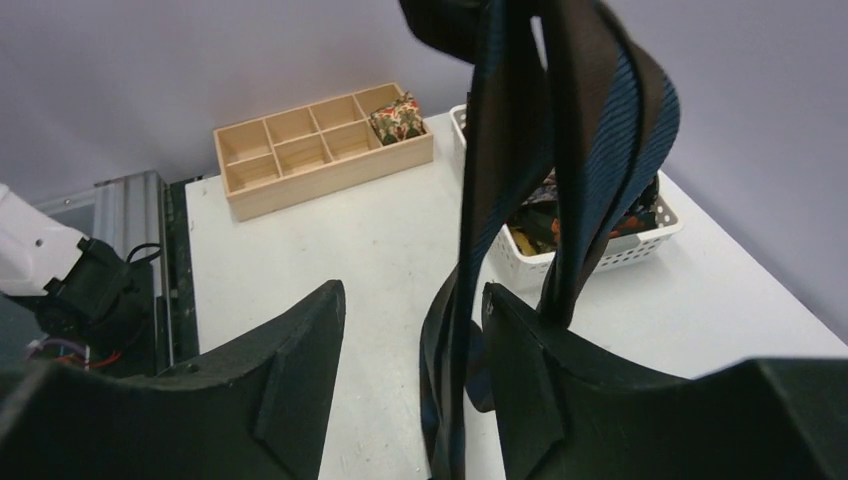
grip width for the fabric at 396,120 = 7 cm
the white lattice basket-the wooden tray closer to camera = the white lattice basket
